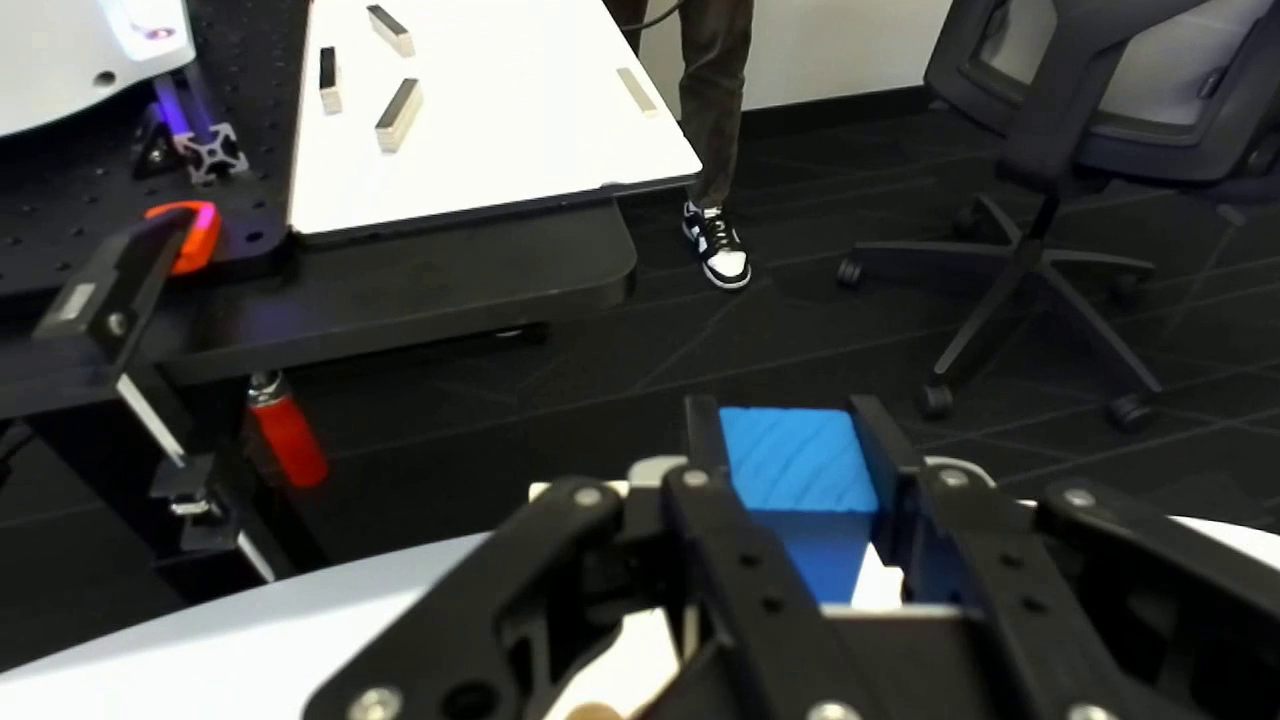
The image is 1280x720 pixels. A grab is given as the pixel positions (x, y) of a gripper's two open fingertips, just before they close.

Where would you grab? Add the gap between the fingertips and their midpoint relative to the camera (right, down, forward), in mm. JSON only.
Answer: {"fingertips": [[371, 116], [430, 120]], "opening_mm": 32, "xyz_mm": [-132, -132, 397]}

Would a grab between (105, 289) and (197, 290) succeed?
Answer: Yes

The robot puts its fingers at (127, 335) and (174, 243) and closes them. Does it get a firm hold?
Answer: No

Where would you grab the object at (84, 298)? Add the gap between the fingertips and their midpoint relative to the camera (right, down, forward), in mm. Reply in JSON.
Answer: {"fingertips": [[40, 366], [194, 315]], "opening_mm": 50, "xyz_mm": [-193, -8, 270]}

